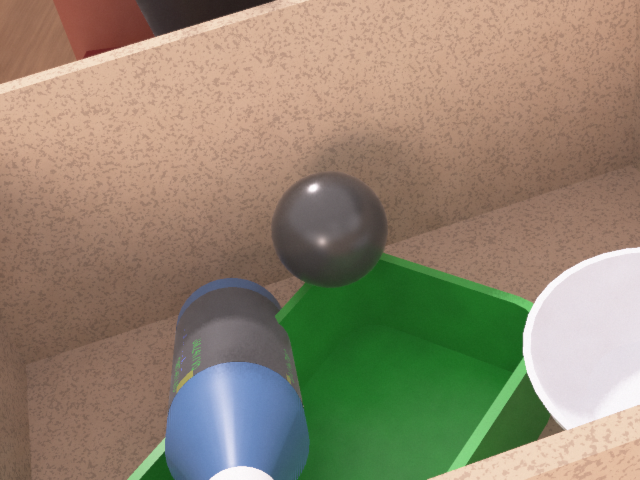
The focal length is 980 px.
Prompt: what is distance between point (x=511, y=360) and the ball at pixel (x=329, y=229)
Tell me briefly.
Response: Straight line: 4.6 inches.

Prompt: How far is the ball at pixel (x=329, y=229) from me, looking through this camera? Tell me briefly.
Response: Roughly 17.6 inches from the viewpoint.

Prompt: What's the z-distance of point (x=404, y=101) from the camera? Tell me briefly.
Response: 20.6 inches, roughly.

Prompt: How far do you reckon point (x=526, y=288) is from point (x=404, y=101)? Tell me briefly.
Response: About 4.8 inches.

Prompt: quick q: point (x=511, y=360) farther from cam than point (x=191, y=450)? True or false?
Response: True.

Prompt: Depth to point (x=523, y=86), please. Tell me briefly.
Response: Roughly 21.2 inches from the viewpoint.

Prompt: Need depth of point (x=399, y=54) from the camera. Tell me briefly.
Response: 19.9 inches.

